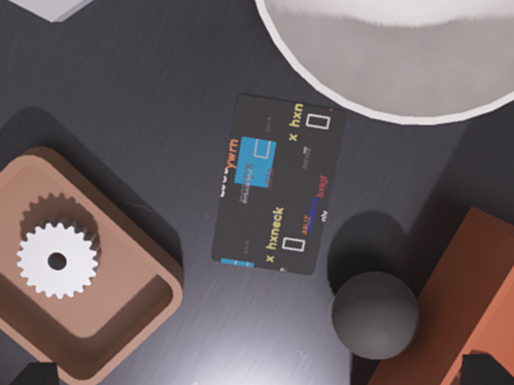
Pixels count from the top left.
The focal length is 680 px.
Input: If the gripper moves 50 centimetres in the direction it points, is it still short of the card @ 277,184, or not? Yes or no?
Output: no
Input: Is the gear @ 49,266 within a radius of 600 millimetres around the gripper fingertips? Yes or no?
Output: yes
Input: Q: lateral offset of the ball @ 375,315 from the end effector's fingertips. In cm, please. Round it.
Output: right by 6 centimetres
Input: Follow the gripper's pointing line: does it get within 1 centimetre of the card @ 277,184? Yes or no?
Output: no
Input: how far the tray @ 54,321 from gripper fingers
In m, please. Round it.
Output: approx. 0.26 metres
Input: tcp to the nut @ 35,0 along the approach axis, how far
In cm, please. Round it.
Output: approx. 21 centimetres
